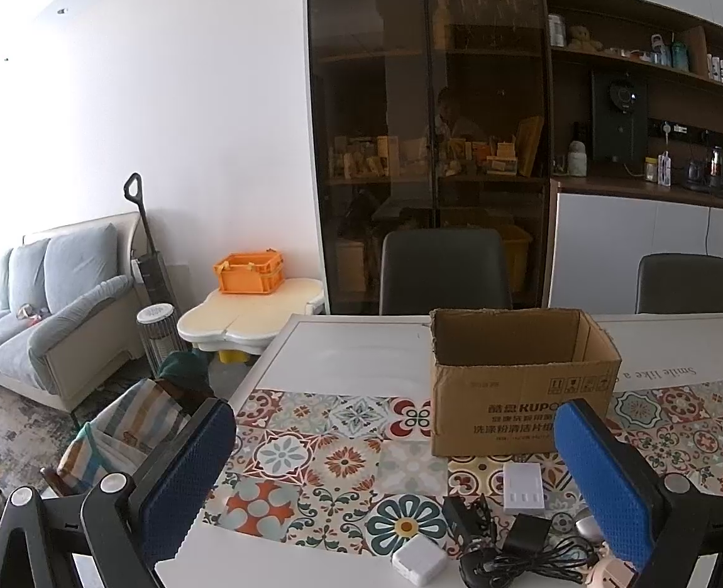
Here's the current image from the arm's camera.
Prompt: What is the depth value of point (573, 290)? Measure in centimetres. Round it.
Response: Its depth is about 120 cm.

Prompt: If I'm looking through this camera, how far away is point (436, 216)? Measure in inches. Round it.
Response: It's about 53 in away.

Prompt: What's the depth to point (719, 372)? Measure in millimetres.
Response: Maybe 500 mm.

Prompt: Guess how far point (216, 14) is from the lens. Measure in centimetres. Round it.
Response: Somewhere near 147 cm.

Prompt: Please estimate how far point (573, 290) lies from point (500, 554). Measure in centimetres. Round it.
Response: ~112 cm

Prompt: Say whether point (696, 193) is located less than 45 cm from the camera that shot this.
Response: No

